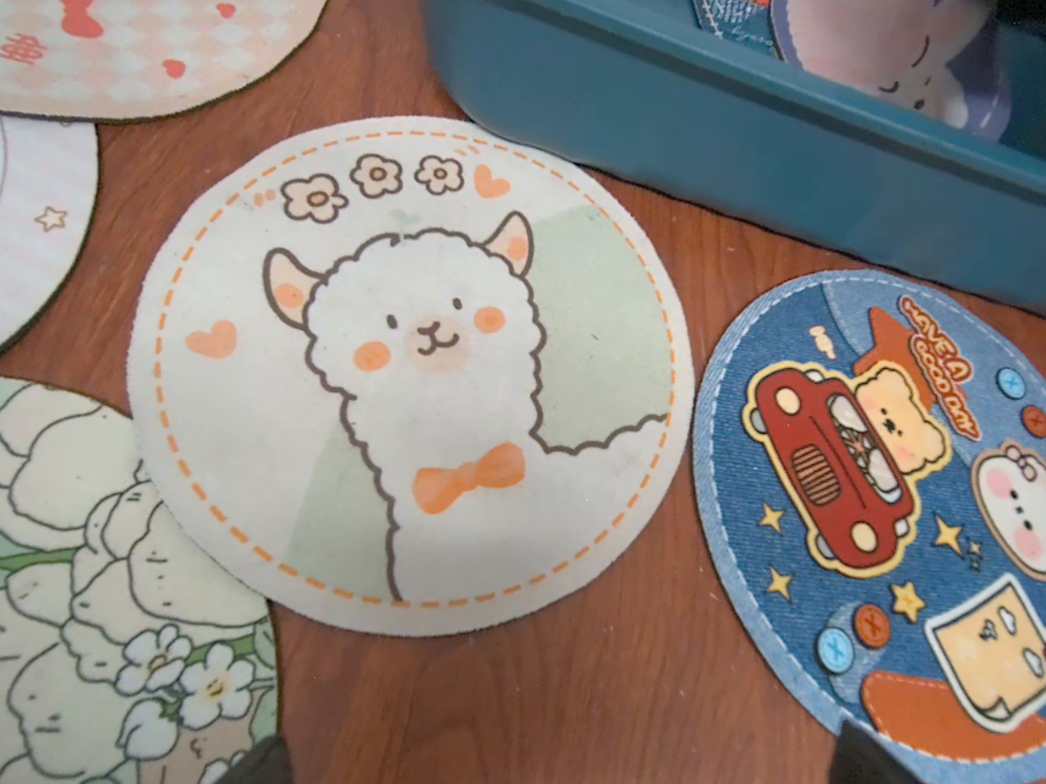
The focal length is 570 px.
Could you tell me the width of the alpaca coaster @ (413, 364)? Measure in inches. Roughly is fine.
7 inches.
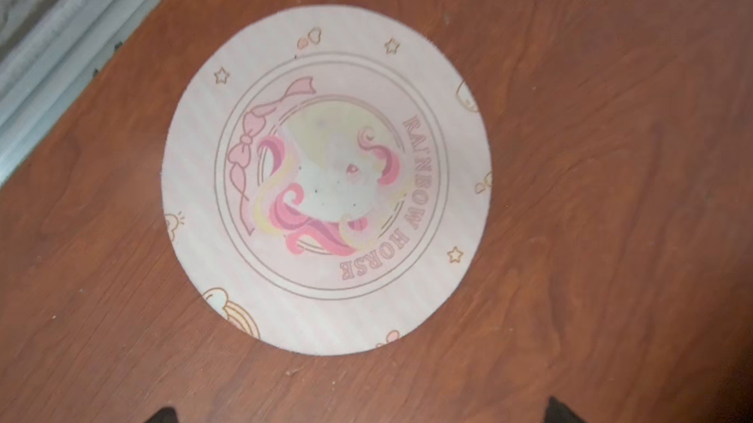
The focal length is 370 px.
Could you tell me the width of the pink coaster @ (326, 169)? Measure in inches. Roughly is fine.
7 inches.
